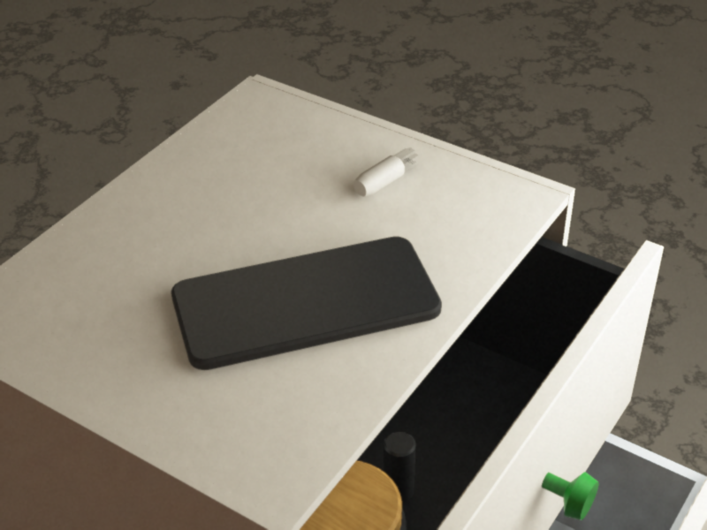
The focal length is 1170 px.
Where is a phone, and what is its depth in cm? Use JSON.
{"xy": [303, 302], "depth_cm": 66.6}
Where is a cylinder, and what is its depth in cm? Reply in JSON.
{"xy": [400, 462], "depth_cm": 72.8}
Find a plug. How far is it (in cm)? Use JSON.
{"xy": [385, 172], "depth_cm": 74.9}
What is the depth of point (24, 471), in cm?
69.0
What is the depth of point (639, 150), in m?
1.84
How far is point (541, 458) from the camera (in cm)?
65.2
